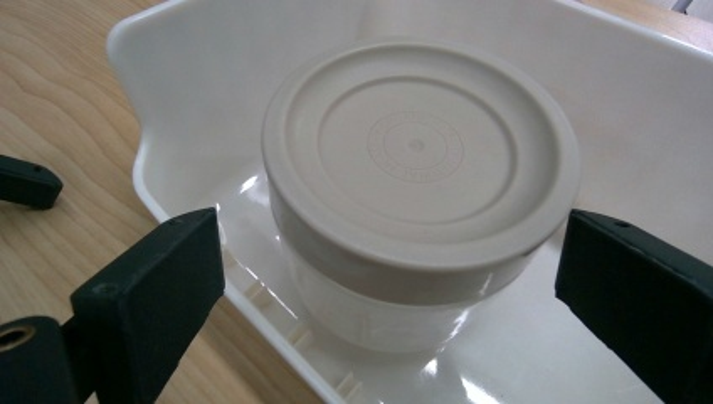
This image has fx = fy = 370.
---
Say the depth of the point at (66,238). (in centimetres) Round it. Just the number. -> 17
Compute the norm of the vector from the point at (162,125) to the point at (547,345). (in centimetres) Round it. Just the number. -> 17
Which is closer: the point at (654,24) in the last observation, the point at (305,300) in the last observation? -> point at (305,300) in the last observation
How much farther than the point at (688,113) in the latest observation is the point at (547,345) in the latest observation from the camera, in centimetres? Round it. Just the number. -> 2
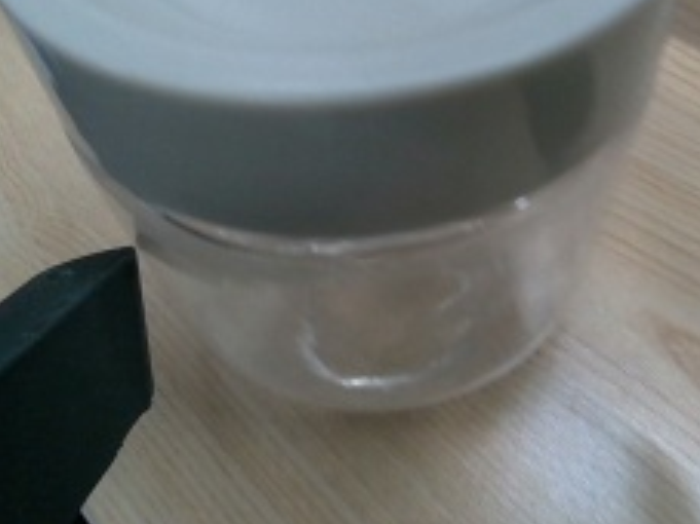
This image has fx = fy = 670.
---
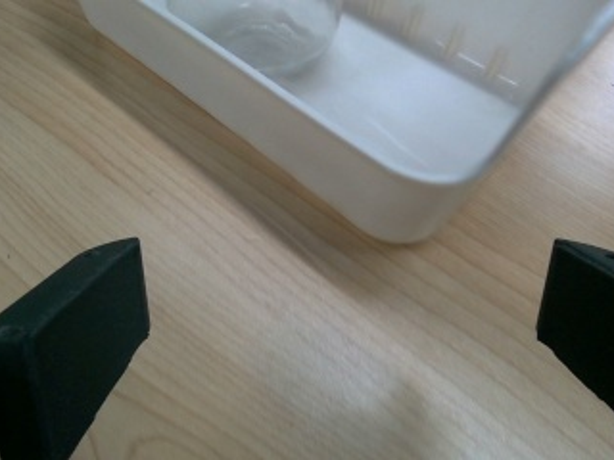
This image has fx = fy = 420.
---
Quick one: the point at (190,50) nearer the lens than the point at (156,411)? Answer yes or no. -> no
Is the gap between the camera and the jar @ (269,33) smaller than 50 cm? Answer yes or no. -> yes
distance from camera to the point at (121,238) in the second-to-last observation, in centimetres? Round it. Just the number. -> 16
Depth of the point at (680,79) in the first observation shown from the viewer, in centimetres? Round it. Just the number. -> 12
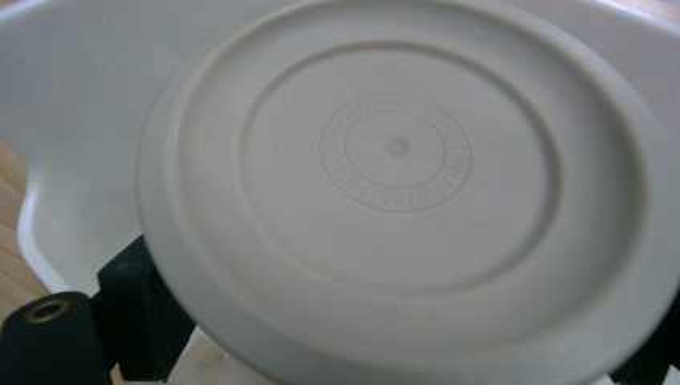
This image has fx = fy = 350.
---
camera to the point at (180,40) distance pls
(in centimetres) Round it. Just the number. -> 12
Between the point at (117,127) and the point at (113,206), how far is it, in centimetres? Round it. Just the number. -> 3
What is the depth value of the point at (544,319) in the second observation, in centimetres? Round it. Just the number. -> 14
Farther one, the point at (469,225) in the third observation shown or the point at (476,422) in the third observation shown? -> point at (469,225) in the third observation shown
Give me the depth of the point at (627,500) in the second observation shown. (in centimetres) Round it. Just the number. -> 12
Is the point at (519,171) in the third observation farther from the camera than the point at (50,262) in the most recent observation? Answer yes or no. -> yes
